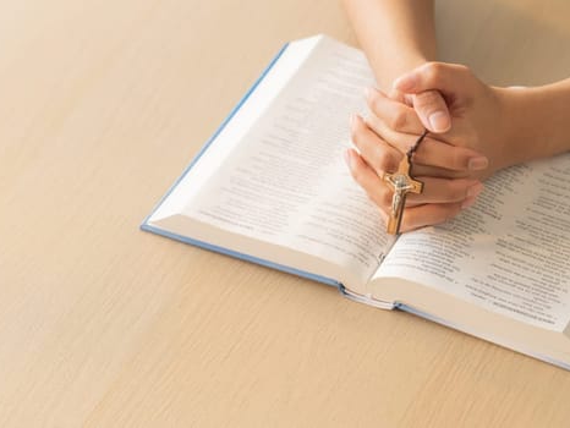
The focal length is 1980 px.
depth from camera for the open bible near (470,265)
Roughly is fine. 111 cm
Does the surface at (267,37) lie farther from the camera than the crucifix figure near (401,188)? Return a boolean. true
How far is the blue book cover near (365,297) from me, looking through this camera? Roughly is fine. 111 cm
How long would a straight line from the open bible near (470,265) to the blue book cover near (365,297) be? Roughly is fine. 6 cm
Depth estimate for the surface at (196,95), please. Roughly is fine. 125 cm
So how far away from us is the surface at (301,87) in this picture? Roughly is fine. 123 cm
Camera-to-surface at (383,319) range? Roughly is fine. 110 cm
